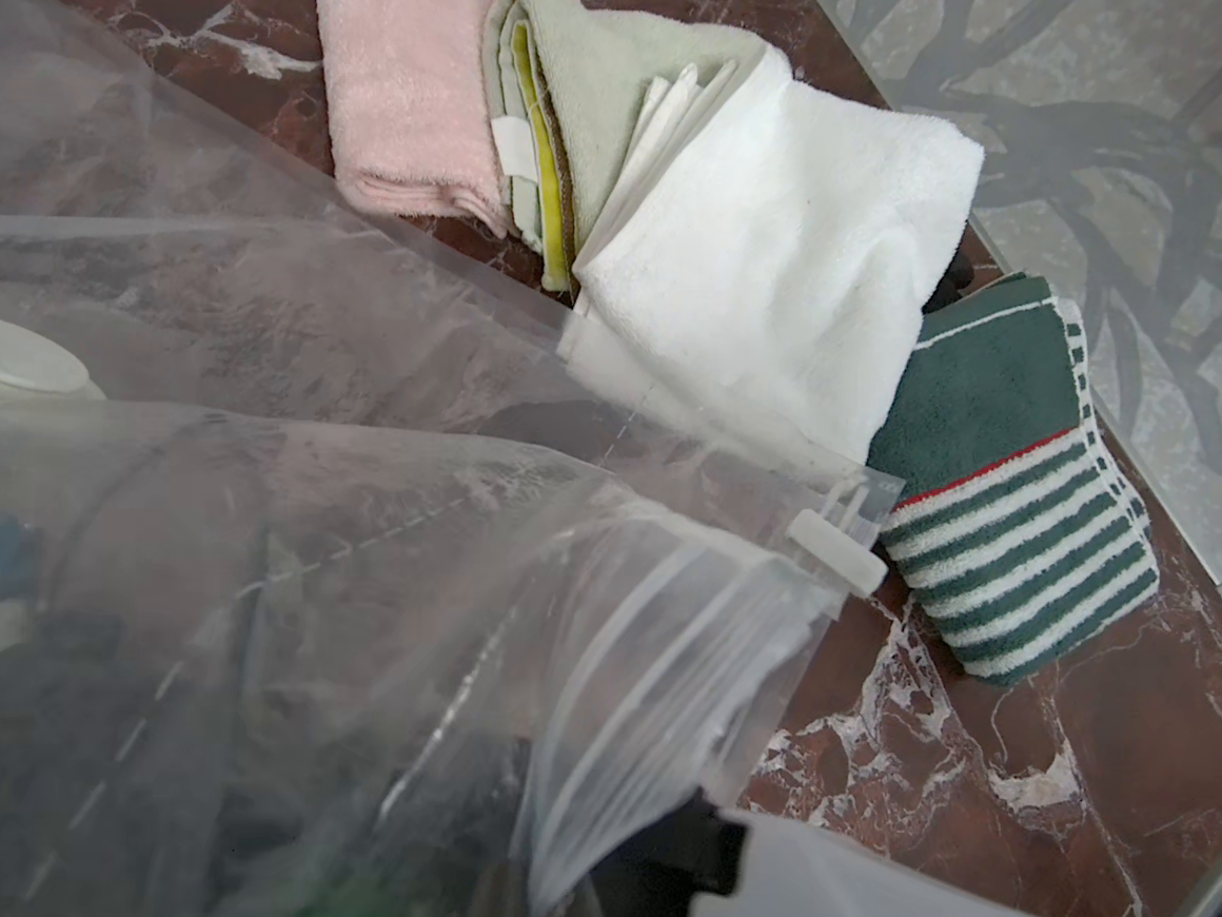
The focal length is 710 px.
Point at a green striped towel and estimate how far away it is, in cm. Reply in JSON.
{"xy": [1014, 537], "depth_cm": 37.8}
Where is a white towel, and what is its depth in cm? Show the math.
Pixel: (768, 251)
Opposite edges: (701, 408), (833, 97)
Size in pixels = √((833 − 701)² + (408 − 97)²) = 338 px
Actual size ≈ 17.1 cm
Depth = focal length × actual size ÷ size in pixels = 710 × 17.1 ÷ 338 = 35.9 cm
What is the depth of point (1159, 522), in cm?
47.0
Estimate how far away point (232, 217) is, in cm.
34.9
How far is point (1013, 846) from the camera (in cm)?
35.7
